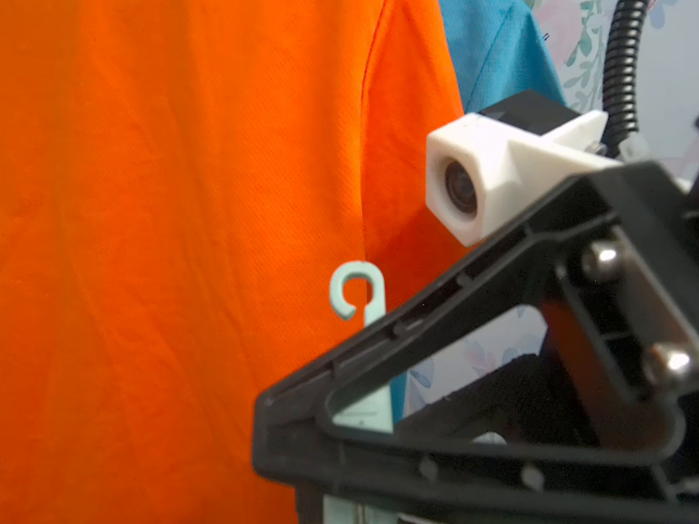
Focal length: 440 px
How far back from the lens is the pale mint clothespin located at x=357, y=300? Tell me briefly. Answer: It's 106 millimetres away.
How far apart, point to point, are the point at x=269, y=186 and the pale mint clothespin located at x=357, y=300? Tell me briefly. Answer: approx 108 millimetres
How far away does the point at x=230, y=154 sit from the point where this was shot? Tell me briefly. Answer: Around 203 millimetres.
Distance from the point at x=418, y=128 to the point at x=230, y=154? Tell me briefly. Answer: approx 87 millimetres
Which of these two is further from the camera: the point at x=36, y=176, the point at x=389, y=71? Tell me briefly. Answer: That would be the point at x=36, y=176.
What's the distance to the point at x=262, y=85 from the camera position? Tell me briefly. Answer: The camera is 198 millimetres from the point at x=262, y=85.
